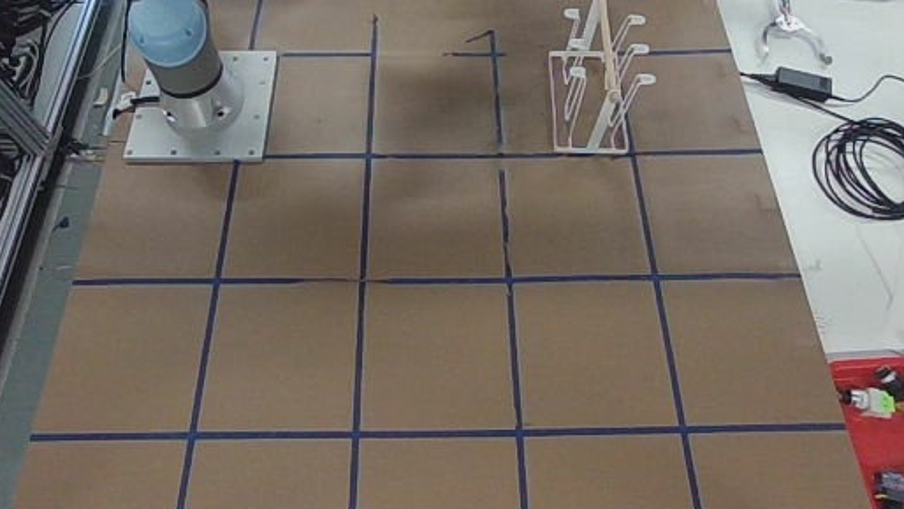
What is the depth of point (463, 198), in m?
1.136
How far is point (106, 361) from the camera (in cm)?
100.0
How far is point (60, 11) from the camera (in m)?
2.256
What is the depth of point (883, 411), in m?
1.000
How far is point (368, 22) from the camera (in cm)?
134.5
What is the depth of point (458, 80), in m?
1.264
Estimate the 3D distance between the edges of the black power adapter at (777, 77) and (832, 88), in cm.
11.1
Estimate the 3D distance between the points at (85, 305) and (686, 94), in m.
1.124
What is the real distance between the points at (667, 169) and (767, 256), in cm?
21.5
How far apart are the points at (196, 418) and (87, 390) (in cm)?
17.8
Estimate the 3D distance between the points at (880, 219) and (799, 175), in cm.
15.3
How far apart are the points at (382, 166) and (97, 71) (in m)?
1.633
